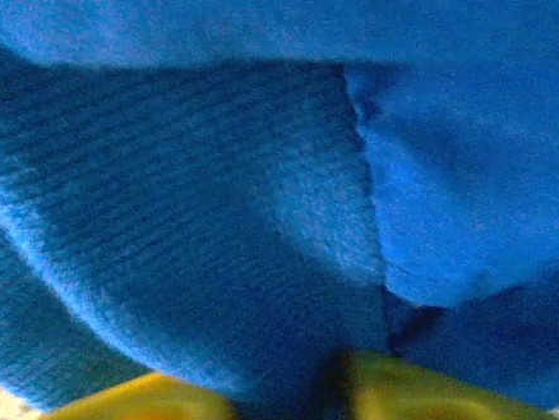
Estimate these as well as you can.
Question: I'd like the distance from the camera to the spot at column 372, row 152. Answer in inches.
Answer: 2.8

Question: Quick sanity check: the spot at column 490, row 212 more than 6.1 inches out from the camera?
Answer: No

Question: How far does the camera sit from the spot at column 88, row 373 in inches?
Answer: 3.1

